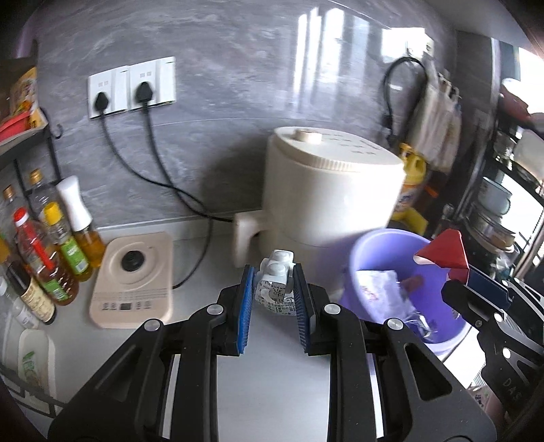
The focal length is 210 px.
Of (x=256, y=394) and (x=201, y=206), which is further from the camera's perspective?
(x=201, y=206)

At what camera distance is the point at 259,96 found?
13.57 inches

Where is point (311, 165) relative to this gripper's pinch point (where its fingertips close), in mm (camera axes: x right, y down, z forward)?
(46, -95, 98)

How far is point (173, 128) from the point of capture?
0.330 meters

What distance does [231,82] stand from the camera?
0.313 metres

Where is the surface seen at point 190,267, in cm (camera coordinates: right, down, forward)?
(-16.3, 10.0, 39.5)

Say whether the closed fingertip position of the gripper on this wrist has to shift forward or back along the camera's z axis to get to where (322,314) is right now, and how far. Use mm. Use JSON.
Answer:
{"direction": "back", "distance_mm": 55}

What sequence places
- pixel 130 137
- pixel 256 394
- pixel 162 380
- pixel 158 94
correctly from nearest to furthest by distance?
pixel 162 380
pixel 256 394
pixel 158 94
pixel 130 137

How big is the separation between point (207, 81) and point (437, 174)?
2.400 feet

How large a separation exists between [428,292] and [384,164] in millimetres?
219

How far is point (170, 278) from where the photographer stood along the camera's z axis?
338 mm

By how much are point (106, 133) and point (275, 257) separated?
39.4 cm

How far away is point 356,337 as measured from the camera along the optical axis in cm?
6.0

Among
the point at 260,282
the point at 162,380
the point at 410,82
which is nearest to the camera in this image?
the point at 162,380

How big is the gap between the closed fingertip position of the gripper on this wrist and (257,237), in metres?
0.361

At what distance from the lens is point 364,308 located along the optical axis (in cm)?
17.0

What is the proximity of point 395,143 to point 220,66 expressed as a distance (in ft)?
1.546

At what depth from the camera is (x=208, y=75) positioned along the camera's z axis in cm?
29.3

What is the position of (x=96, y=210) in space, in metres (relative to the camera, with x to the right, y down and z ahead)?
(-0.400, -0.018, 0.352)

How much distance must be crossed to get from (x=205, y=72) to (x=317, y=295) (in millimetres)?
377

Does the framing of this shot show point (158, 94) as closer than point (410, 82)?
Yes

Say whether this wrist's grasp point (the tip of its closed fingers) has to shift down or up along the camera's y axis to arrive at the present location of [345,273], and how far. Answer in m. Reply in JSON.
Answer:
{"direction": "down", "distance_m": 0.026}

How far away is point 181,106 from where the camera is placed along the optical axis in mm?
311

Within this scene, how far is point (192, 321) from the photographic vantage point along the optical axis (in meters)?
0.070

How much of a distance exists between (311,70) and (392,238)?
34.6cm

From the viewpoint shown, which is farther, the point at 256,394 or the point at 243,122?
the point at 243,122

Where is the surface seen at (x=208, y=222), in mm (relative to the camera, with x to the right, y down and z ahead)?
(-143, 10, 458)
